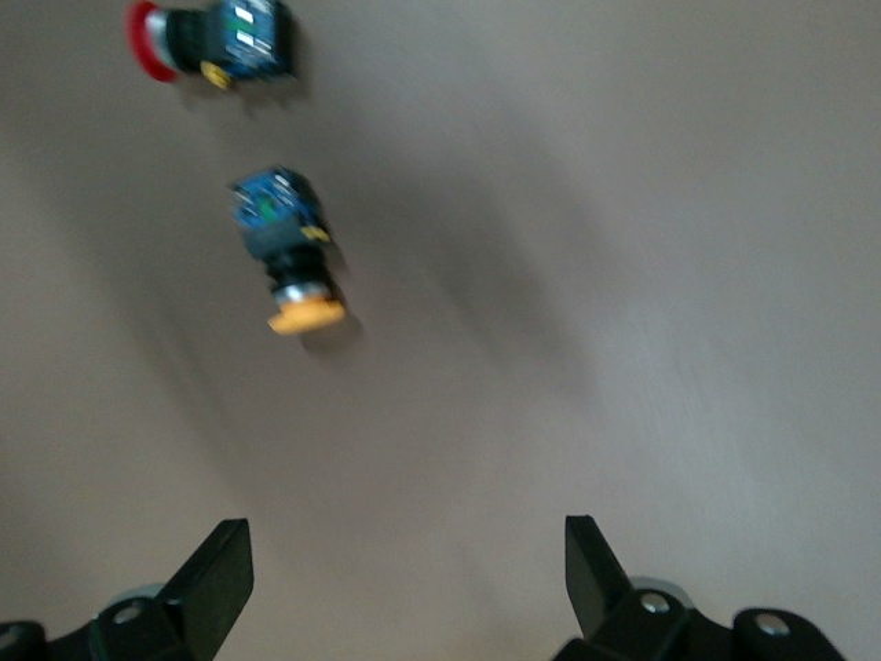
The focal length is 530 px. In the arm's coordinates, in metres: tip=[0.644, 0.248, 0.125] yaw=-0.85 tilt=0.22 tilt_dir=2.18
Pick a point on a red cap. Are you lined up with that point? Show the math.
Red cap: at (157, 69)
Going straight down, the gripper lands at: (471, 422)
Offset right in the image ≈ -0.162 m
Offset up in the image ≈ 0.188 m
Image right, in the arm's axes = (cos(yaw), sin(yaw)) = (cos(-0.85), sin(-0.85)) = (0.660, -0.751)
Image up, in the arm's axes = (-sin(yaw), cos(yaw)) = (0.751, 0.660)
Move = offset right · image right + offset up · image up = -0.162 · (0.660, -0.751) + 0.188 · (0.751, 0.660) = (0.034, 0.246) m
New position = tip + move = (0.644, 0.248) + (0.034, 0.246) = (0.678, 0.494) m
Distance to move = √(0.034² + 0.246²) = 0.248 m
Lined up (within 0.02 m)? 0.248 ≥ 0.02, so no
